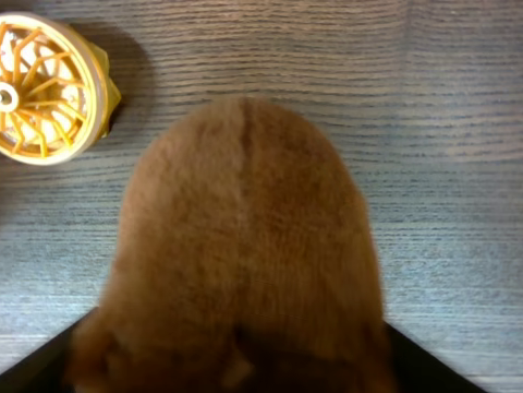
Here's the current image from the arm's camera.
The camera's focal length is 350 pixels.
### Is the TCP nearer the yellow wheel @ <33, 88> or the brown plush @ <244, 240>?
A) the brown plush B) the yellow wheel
A) the brown plush

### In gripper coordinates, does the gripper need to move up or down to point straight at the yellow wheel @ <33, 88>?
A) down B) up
B) up

